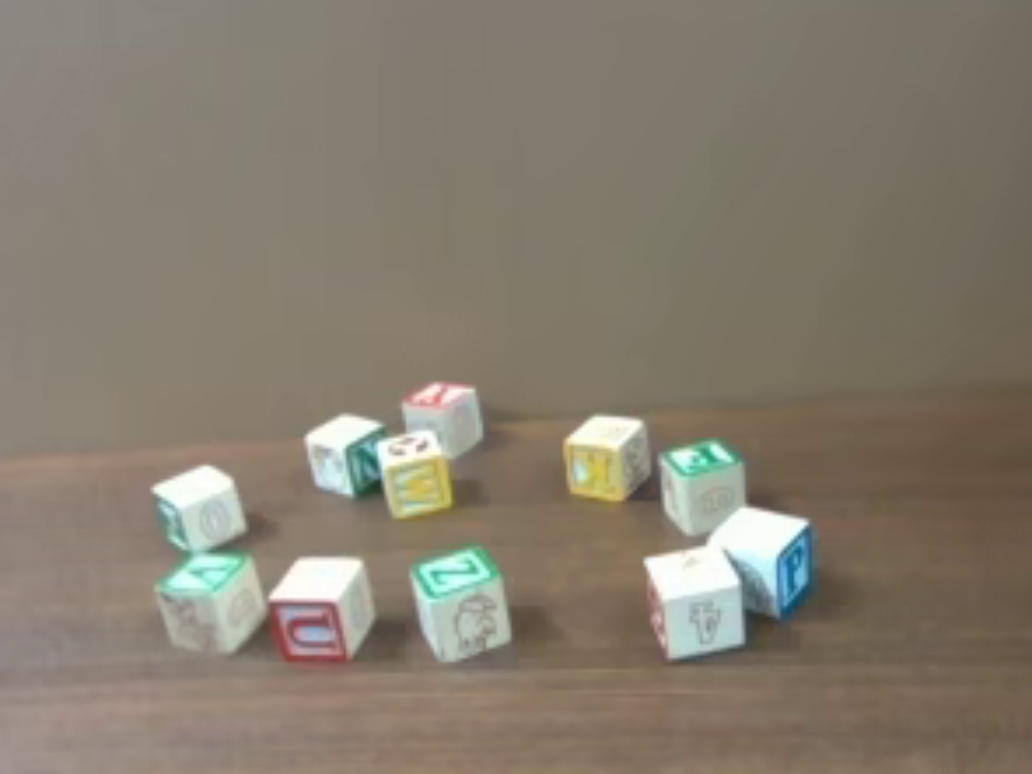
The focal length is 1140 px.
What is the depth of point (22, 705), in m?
0.450
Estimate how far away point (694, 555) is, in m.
0.435
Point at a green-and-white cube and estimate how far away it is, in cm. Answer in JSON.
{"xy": [456, 576], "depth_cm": 44.3}
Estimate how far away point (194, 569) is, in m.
0.473
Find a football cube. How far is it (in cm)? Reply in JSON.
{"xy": [690, 576], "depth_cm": 42.3}
